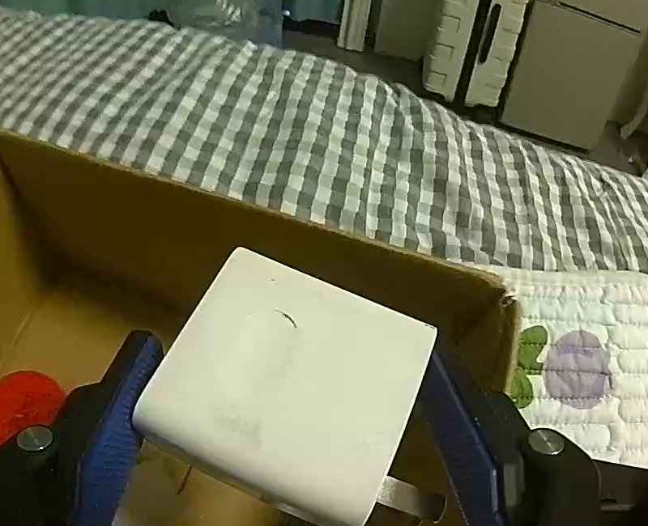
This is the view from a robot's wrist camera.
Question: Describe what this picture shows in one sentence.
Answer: A gripper with blue-padded fingers holds a white, square-faced object over an open cardboard box, beside a grey-and-white checked cloth.

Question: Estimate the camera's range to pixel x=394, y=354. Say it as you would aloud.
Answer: eleven centimetres

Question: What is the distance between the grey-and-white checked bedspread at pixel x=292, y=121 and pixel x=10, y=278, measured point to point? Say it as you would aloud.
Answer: twenty-one centimetres

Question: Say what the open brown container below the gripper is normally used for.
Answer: Storing or shipping items

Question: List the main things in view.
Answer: Gripper fingers, white square-faced object, cardboard box, red object, checked cloth, quilted white fabric

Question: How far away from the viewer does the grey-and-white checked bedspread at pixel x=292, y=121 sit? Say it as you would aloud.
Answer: thirty-four centimetres

